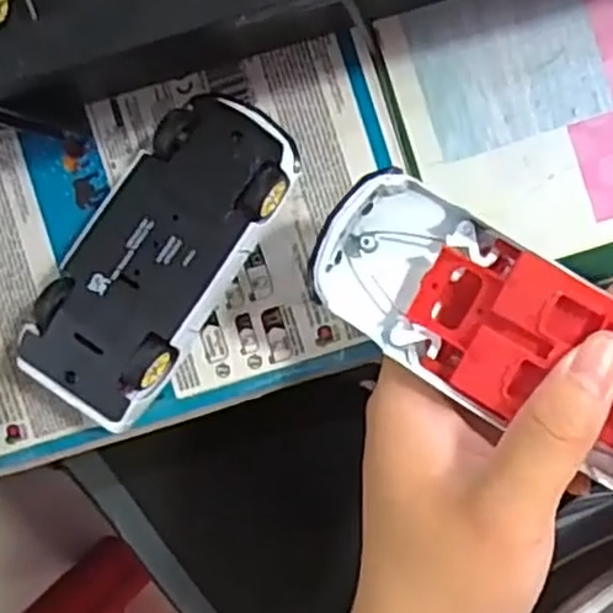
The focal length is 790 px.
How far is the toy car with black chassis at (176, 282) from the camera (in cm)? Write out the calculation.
Edges: (257, 108), (62, 400)
Actual size ≈ 13.7 cm
Size in the image = √((257 − 62)² + (400 − 108)²) = 351 px
Distance = focal length × actual size / size in the image = 790 × 13.7 / 351 = 30.8 cm
